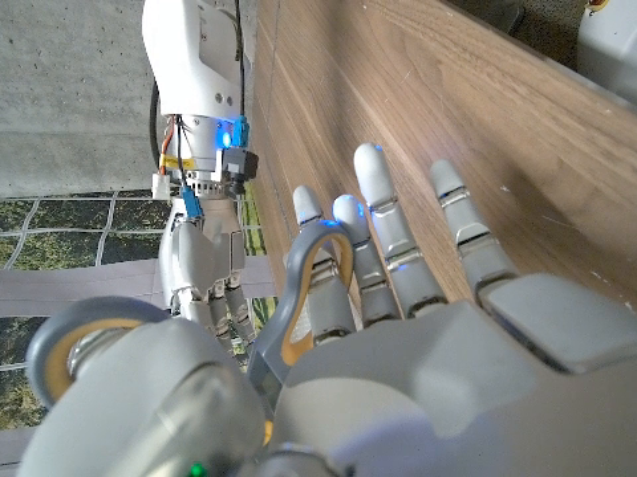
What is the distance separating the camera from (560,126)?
171 millimetres

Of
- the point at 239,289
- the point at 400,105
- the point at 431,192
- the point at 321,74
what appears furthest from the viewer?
the point at 321,74

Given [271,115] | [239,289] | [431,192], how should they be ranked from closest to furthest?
[431,192], [239,289], [271,115]

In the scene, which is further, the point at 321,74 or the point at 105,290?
the point at 105,290

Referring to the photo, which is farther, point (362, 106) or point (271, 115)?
point (271, 115)

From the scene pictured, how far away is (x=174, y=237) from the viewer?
263mm

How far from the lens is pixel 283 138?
69.7 cm

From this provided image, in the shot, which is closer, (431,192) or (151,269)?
(431,192)

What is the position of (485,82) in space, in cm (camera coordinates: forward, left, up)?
(21.4, -12.0, 10.3)

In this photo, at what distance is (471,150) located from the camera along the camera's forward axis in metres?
0.228

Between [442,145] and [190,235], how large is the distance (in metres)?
0.232

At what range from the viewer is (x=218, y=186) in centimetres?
29.0

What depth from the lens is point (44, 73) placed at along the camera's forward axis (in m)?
0.781

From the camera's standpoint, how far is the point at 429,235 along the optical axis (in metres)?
0.276

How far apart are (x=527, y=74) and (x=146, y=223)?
3.376 feet

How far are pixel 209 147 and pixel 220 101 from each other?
40 mm

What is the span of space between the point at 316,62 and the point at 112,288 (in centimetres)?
74.7

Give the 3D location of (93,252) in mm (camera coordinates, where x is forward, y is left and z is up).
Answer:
(858, 646, -38)

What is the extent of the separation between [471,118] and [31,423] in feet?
2.805

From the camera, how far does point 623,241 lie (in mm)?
148

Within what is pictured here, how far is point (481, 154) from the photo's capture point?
8.65 inches

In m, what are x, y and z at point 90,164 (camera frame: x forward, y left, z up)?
(0.960, 0.727, 0.215)

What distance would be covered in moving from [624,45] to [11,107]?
140.0 cm
